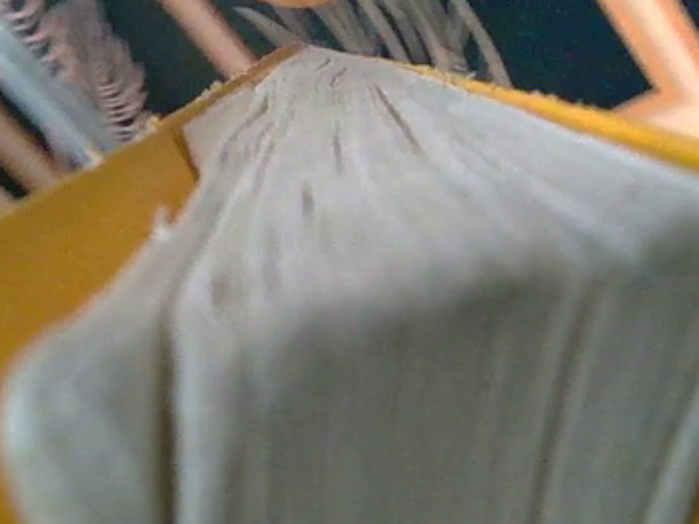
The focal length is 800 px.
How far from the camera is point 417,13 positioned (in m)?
0.658

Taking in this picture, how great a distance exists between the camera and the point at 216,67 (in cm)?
80.7

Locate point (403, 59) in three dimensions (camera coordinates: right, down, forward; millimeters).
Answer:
(46, -169, 693)

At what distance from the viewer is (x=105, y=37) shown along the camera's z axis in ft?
2.813

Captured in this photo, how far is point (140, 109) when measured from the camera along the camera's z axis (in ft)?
2.975

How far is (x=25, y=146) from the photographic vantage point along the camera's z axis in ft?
3.017

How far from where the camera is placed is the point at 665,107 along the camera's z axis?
23.75 inches

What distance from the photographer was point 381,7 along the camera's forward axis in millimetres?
672

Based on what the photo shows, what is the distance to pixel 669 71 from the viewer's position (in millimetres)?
586

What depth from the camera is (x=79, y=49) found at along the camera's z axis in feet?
2.916
